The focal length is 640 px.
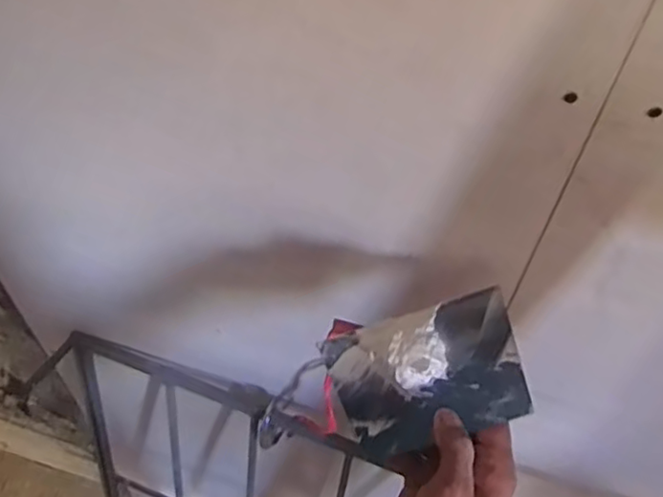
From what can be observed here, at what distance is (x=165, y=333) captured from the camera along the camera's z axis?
2.627 feet

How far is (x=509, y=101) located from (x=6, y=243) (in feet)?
1.987

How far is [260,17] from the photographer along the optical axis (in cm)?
40.9

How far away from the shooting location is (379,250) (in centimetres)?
54.7

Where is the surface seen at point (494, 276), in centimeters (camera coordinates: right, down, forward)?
(13.4, 2.3, 54.2)

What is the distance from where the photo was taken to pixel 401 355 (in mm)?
472

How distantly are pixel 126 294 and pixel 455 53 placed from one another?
527mm

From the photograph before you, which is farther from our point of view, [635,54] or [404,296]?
[404,296]

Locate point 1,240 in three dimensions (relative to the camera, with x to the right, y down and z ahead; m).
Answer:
(-0.392, -0.010, 0.742)

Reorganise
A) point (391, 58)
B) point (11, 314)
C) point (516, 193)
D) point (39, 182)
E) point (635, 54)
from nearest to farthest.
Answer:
1. point (635, 54)
2. point (391, 58)
3. point (516, 193)
4. point (39, 182)
5. point (11, 314)

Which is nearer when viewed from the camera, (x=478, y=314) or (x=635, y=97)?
(x=635, y=97)

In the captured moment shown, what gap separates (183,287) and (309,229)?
0.741 ft

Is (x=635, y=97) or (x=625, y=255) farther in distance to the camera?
(x=625, y=255)

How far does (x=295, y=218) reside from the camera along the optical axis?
1.813 feet

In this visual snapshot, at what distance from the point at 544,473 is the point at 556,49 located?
1.951ft

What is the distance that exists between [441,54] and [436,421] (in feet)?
0.823

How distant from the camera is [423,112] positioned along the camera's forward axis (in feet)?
1.416

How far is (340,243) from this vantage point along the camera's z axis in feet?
1.828

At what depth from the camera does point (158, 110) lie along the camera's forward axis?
0.501 metres

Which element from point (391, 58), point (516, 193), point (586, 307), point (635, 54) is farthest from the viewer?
point (586, 307)

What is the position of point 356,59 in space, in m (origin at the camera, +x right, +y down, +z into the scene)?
(0.016, -0.122, 0.418)

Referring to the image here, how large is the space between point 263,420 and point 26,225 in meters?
0.375

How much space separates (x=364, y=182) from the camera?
0.488m
